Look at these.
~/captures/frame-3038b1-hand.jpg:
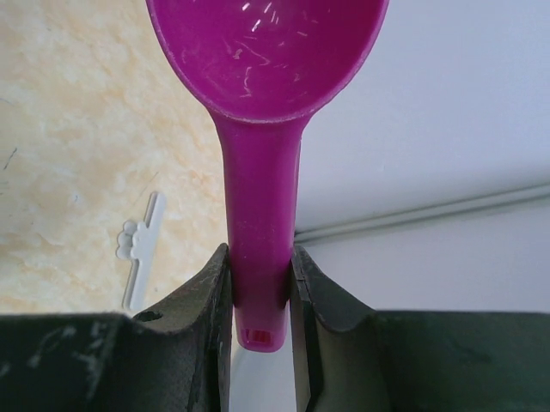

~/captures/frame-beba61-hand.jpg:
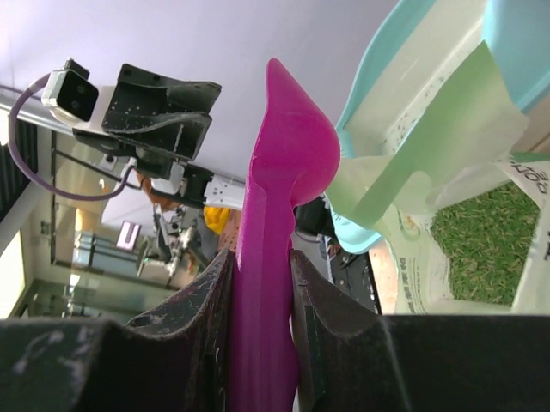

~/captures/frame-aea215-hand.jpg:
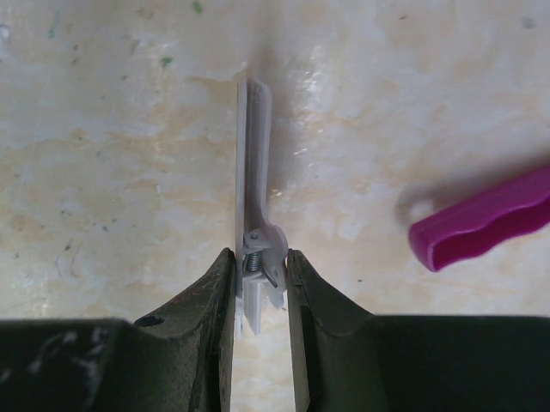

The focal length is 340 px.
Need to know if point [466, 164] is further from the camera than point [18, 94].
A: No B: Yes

B

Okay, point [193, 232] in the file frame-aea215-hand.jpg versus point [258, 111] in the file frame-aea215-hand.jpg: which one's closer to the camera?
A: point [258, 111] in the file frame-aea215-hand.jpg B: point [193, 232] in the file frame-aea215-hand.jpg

A

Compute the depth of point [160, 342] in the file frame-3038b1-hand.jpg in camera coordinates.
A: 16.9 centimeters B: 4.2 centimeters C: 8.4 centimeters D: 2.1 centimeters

B

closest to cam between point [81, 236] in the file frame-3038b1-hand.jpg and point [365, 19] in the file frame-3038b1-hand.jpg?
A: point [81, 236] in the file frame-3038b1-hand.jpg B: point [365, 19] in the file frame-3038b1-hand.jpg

B

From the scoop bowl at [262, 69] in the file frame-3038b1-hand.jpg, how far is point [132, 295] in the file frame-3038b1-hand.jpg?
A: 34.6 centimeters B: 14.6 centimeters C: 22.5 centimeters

A

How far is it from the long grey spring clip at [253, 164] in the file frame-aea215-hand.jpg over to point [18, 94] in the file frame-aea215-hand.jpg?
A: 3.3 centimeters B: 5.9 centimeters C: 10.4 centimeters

C

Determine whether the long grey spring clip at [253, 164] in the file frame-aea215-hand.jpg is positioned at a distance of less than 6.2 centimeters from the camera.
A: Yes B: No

B

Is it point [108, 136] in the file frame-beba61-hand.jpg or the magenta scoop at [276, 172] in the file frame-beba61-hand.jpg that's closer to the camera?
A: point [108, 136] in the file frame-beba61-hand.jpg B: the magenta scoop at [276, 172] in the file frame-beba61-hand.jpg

B

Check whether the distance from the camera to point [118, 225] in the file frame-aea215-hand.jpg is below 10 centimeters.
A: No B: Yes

A

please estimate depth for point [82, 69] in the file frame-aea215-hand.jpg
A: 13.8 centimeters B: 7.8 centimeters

A

